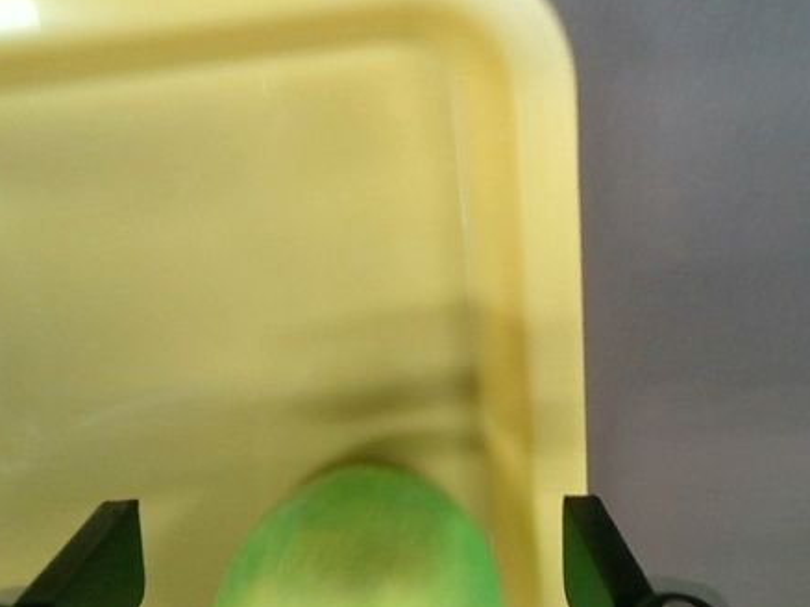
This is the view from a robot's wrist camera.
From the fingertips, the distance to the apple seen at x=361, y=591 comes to 0.017m.
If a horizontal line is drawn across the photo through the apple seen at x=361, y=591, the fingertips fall above it.
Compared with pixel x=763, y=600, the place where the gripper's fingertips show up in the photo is higher.
